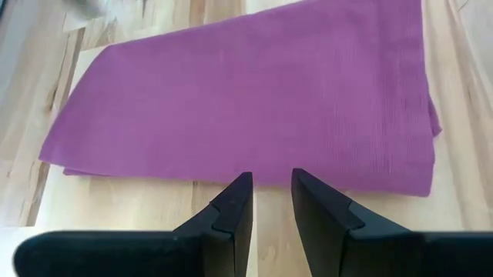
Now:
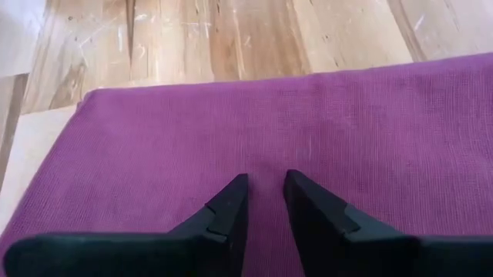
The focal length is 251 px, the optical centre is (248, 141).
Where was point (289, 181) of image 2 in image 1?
on the gripper
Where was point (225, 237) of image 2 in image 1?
on the gripper
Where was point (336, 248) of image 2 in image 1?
on the gripper
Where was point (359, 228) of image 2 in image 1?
on the gripper
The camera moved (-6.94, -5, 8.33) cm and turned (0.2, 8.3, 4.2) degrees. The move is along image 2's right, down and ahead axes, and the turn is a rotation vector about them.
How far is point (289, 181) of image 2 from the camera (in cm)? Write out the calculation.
In image 1: it moves with the camera, so can't triangulate
Estimated depth ~ 10.3 cm
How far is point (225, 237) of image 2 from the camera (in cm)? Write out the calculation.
In image 1: it moves with the camera, so can't triangulate
Estimated depth ~ 5.7 cm
